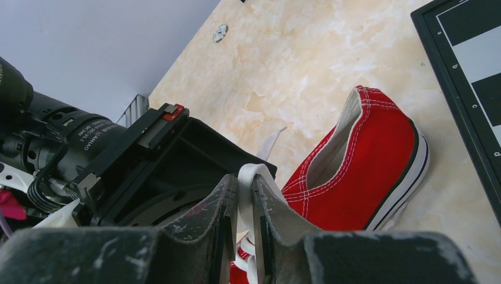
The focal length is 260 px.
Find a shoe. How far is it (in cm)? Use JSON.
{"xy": [348, 189], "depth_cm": 18.1}
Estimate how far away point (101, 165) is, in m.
0.15
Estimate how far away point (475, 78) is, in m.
0.18
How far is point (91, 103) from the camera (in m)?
0.69
